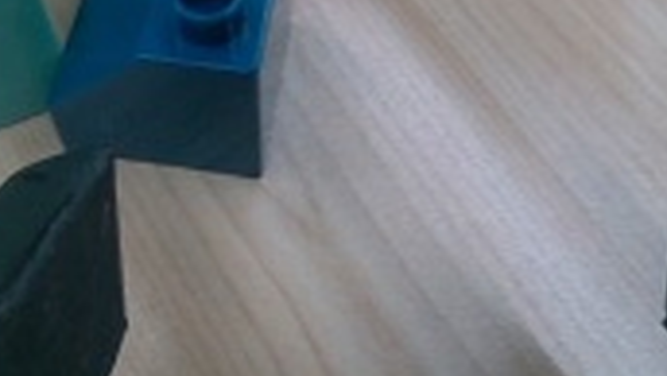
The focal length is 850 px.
How far is the spot at pixel (521, 13) from where the picture was taken? roughly 14.9 cm
The spot at pixel (471, 21) and the spot at pixel (533, 331): which of them is farther from the lens? the spot at pixel (471, 21)
Give the depth of the spot at pixel (548, 141) relative to the camera. roughly 13.8 cm
hey which is further back, the spot at pixel (234, 25) or the spot at pixel (529, 137) the spot at pixel (529, 137)
Range to the spot at pixel (36, 246)? roughly 7.2 cm
Checking: how far is the spot at pixel (533, 331) from the spot at pixel (471, 21)? roughly 5.6 cm
Now find how far the spot at pixel (548, 141) is from the spot at pixel (234, 25). roughly 5.7 cm
Tell me the distance between the spot at pixel (529, 137) and the spot at pixel (36, 246). roughly 8.9 cm
